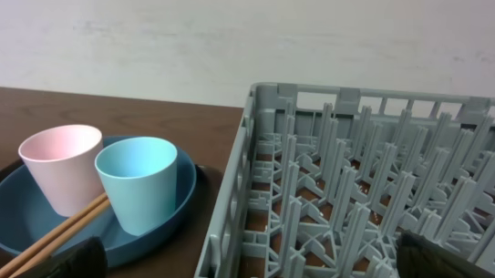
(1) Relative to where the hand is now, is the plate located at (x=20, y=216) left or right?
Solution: Left
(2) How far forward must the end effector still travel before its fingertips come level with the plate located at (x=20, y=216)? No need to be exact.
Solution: About 18 centimeters
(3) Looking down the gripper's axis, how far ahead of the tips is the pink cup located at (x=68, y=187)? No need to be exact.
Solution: About 18 centimeters
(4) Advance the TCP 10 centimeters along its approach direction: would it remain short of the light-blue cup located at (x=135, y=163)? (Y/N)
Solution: Y
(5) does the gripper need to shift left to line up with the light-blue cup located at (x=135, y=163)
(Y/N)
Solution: Y
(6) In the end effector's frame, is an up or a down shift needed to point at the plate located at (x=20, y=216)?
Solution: Down
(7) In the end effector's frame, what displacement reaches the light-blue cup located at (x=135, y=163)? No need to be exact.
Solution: 12 centimeters left; 7 centimeters down; 21 centimeters forward
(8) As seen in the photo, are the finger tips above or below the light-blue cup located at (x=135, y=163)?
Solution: Below
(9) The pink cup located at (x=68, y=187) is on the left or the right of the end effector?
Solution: Left
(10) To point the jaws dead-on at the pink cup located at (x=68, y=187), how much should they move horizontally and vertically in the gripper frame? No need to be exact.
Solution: 18 centimeters left; 8 centimeters down
